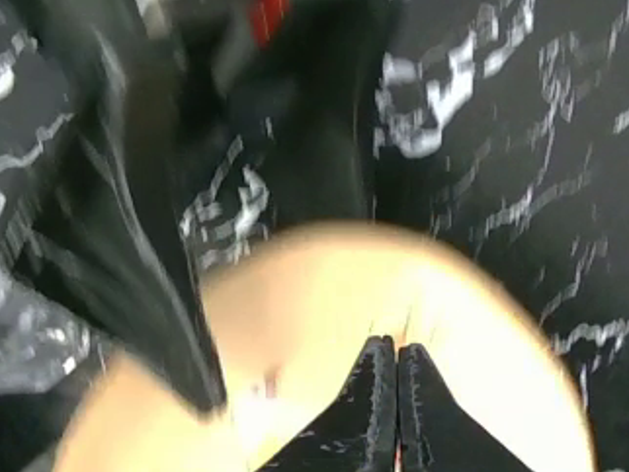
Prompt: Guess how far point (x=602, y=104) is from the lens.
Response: 34.6 centimetres

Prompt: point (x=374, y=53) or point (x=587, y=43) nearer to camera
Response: point (x=374, y=53)

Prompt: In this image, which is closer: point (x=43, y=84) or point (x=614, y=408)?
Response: point (x=614, y=408)

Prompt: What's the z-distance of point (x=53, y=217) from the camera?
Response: 23.4 centimetres

